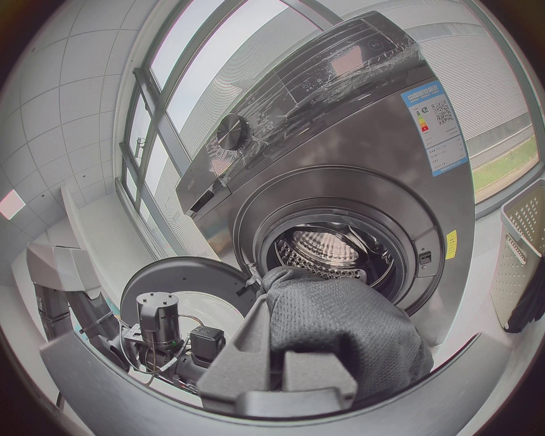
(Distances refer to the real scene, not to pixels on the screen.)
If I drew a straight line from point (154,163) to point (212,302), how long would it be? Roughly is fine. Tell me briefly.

220 cm

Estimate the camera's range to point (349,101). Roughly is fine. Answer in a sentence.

It's roughly 14 cm from the lens.

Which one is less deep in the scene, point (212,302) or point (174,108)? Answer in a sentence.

Point (212,302) is closer to the camera.

